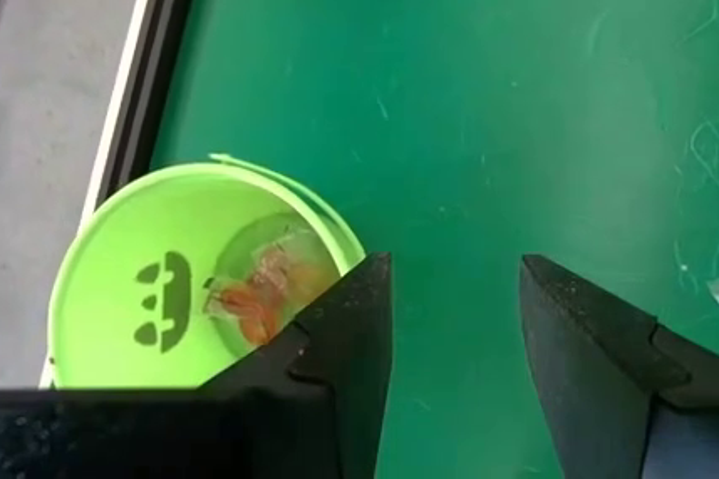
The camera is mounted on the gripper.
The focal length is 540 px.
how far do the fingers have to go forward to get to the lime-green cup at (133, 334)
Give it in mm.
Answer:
148mm
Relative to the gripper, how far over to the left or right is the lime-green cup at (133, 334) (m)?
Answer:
left: 0.159m
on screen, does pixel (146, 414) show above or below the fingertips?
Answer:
below
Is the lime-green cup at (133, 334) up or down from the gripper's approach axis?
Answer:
down
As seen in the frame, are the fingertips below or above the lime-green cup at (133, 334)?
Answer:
above
